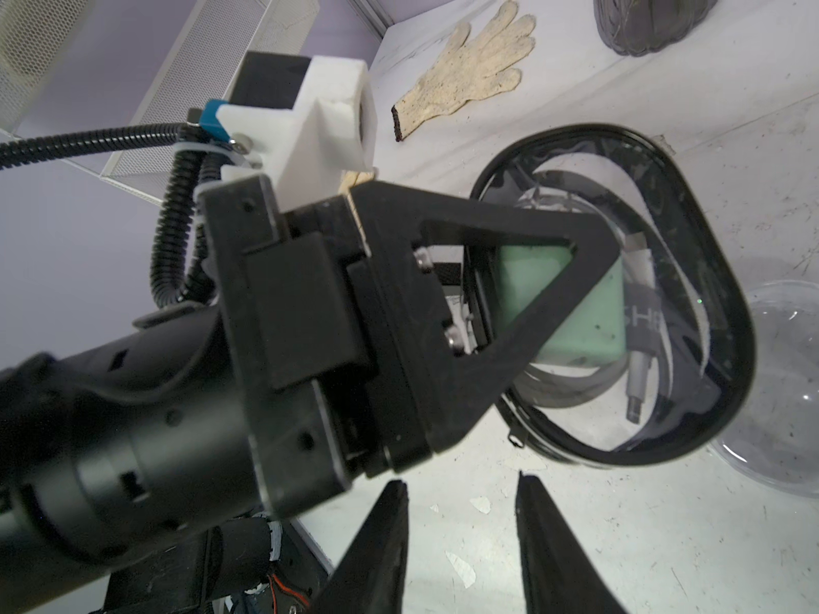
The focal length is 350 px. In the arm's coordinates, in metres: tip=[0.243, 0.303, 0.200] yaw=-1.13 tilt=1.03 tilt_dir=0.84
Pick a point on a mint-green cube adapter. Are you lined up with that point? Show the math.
Mint-green cube adapter: pixel (585, 318)
Where the gripper would land if lowered straight down: (460, 496)
Offset right in the image ≈ 0.036 m
Offset up in the image ≈ 0.046 m
Image right, in the arm's axes = (cos(yaw), sin(yaw)) = (cos(-1.13), sin(-1.13)) = (0.427, -0.904)
Image up, in the arm's axes = (-sin(yaw), cos(yaw)) = (0.904, 0.427)
Move = offset right * image right + offset up * image up = 0.036 * (0.427, -0.904) + 0.046 * (0.904, 0.427) = (0.057, -0.013) m
Goal = tip + move = (0.243, 0.303) + (0.057, -0.013) = (0.300, 0.290) m
Distance to move = sqrt(0.057^2 + (-0.013)^2) = 0.058 m
Lined up (within 0.02 m)? 0.058 >= 0.02, so no
